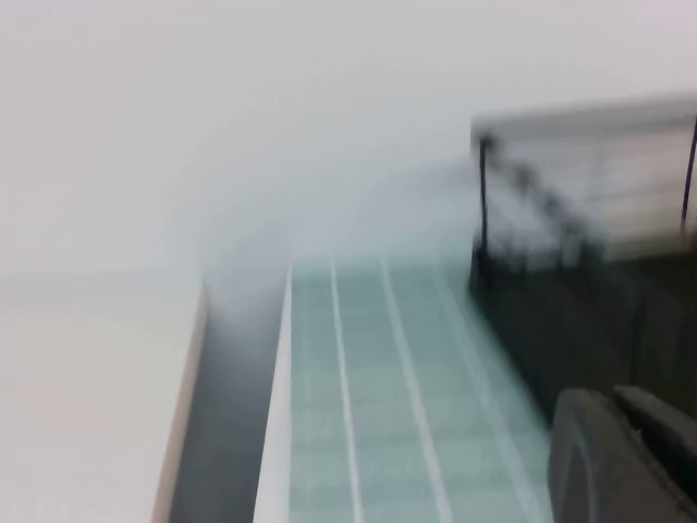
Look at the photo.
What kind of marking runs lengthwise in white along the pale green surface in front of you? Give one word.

Lines

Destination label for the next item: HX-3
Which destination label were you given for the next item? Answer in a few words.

HX-3

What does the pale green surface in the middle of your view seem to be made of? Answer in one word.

Tile

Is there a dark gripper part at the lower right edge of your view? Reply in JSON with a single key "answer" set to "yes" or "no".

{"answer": "yes"}

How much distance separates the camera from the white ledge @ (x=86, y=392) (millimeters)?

501 millimetres.

